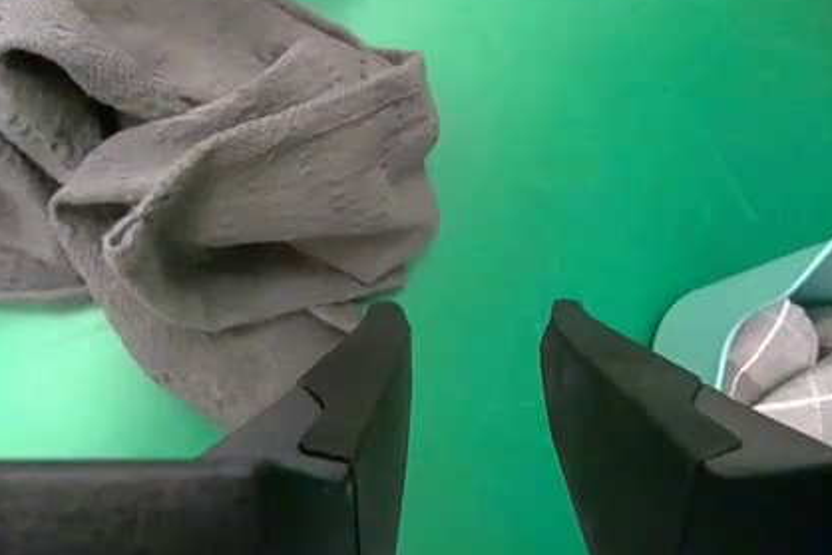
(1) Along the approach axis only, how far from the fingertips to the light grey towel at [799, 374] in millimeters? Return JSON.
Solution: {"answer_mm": 170}
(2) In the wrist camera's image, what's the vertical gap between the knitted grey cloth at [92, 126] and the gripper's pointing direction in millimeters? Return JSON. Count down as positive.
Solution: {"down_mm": -4}
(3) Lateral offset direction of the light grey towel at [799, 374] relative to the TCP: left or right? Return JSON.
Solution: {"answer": "right"}
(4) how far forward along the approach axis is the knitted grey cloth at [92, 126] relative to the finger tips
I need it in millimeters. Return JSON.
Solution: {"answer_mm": 157}
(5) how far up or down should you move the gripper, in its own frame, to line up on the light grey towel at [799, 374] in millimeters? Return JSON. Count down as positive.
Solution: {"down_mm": 120}
